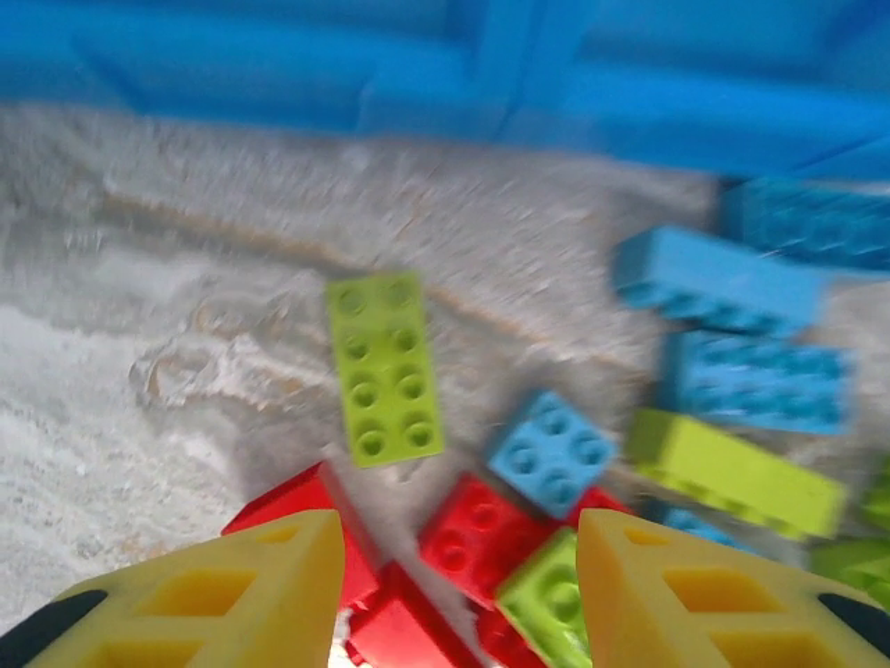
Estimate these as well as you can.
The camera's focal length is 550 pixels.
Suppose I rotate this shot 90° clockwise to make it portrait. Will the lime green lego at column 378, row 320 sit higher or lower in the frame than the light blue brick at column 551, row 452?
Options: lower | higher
higher
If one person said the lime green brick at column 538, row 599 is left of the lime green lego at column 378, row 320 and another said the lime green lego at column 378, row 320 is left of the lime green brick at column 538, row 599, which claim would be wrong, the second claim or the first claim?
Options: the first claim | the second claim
the first claim
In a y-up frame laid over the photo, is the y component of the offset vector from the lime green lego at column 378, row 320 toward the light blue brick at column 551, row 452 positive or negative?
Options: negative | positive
negative
